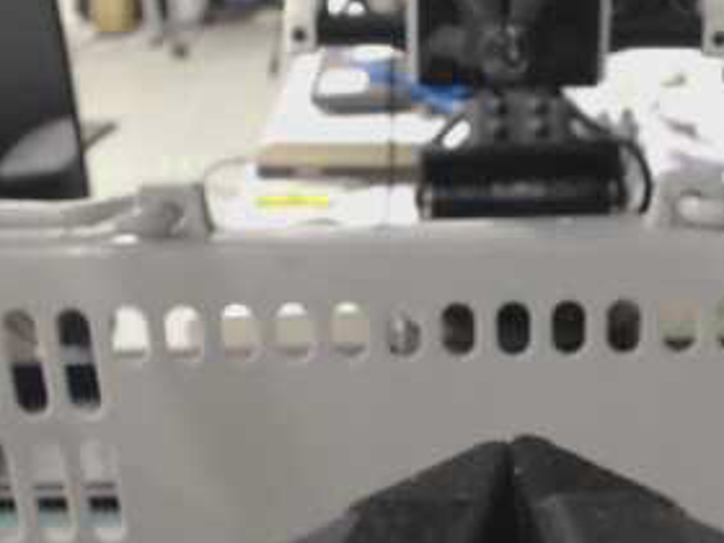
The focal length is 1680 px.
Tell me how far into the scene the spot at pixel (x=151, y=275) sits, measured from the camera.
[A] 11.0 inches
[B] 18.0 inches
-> B
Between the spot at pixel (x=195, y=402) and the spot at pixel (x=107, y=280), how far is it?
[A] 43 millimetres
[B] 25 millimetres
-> A
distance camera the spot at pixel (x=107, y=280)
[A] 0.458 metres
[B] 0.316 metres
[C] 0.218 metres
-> A
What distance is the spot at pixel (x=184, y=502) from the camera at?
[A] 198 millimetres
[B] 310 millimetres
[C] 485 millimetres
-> C
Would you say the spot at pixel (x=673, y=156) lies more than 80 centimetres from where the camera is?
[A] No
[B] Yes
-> B
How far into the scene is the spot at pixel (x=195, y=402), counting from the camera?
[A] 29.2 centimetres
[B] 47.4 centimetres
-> B
